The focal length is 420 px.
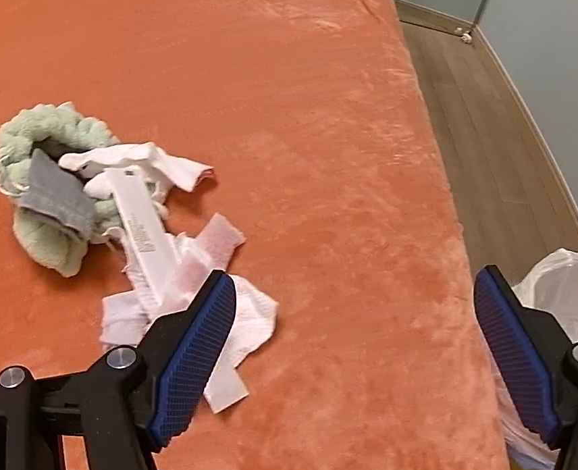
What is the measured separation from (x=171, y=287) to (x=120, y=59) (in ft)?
1.28

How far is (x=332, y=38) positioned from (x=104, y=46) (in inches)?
15.10

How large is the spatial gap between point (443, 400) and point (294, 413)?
0.445 ft

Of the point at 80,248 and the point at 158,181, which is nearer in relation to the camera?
the point at 80,248

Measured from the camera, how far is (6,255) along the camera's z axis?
34.9 centimetres

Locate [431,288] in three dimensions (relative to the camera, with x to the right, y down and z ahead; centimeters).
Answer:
(14.5, 5.9, 41.1)

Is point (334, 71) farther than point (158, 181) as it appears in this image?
Yes

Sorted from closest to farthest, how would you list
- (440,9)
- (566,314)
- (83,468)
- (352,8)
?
(83,468)
(566,314)
(352,8)
(440,9)

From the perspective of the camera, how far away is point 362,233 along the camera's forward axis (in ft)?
1.43

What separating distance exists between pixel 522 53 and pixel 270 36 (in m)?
1.39

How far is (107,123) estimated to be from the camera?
0.47m

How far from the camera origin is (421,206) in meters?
0.47

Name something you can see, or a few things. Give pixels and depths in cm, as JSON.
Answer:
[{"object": "orange bed", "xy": [229, 75], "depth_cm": 55.1}]

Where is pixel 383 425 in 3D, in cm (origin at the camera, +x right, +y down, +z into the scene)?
(7.4, 16.7, 32.5)

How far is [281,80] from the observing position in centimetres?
56.2

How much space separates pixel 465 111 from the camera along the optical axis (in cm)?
145.1

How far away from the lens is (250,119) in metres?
0.51

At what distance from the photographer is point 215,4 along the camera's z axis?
0.66 m
